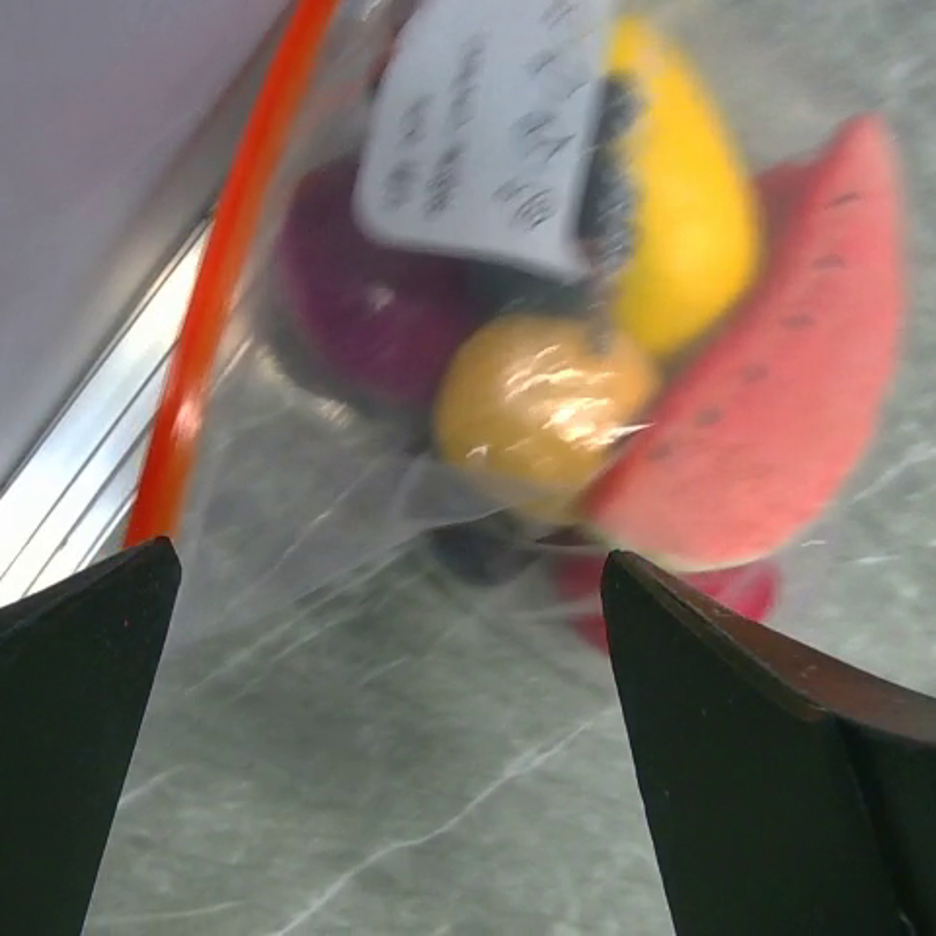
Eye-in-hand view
(1) After trading the spots of the watermelon slice @ (761, 390) and the white label @ (488, 117), which way would the watermelon slice @ (761, 390) have moved in the picture, right or left?
Solution: left
(2) Suppose the white label @ (488, 117) gets towed away from the watermelon slice @ (761, 390). Which side of the white label @ (488, 117) is at the back, left or right?
Solution: right
